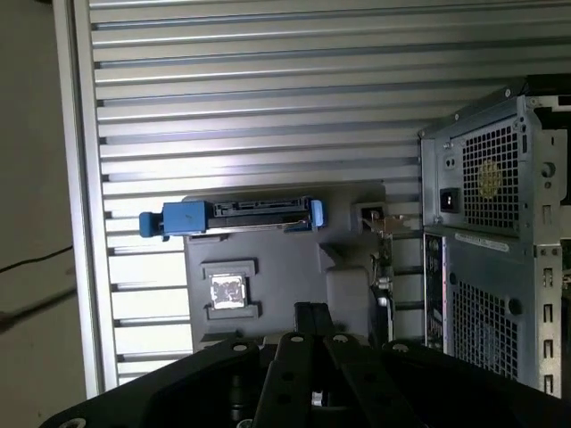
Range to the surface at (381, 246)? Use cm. Roughly 31.8 centimeters.
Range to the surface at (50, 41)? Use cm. Roughly 114.0 centimeters.
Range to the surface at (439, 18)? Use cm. Roughly 36.9 centimeters.
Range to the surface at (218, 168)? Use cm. Roughly 37.6 centimeters.
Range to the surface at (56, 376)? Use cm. Roughly 118.5 centimeters.
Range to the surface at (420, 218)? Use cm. Roughly 38.0 centimeters.
